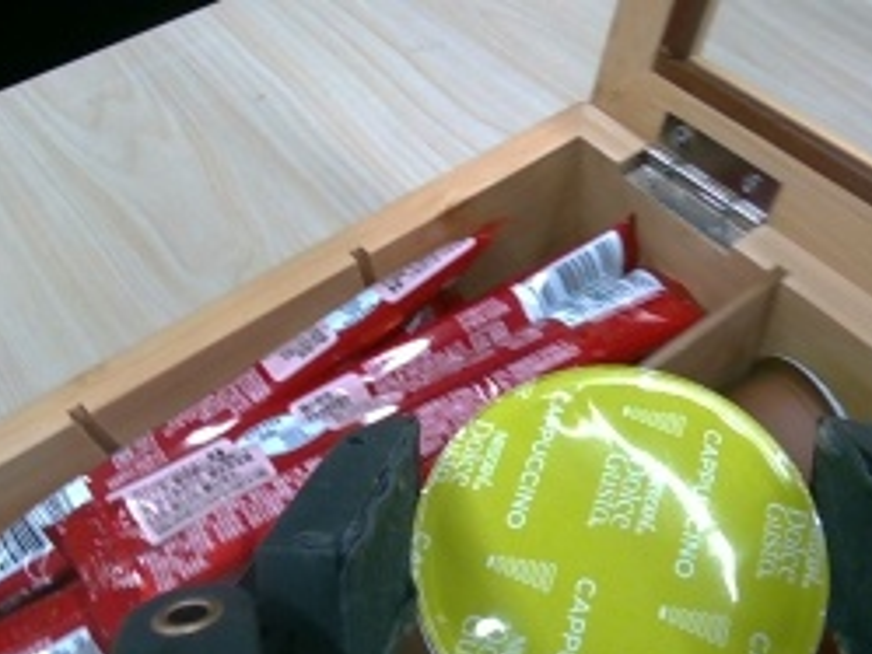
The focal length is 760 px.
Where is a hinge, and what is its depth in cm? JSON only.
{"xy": [688, 169], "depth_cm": 19.3}
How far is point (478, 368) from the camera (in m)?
0.165
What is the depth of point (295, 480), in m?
0.143
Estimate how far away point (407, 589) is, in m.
0.087
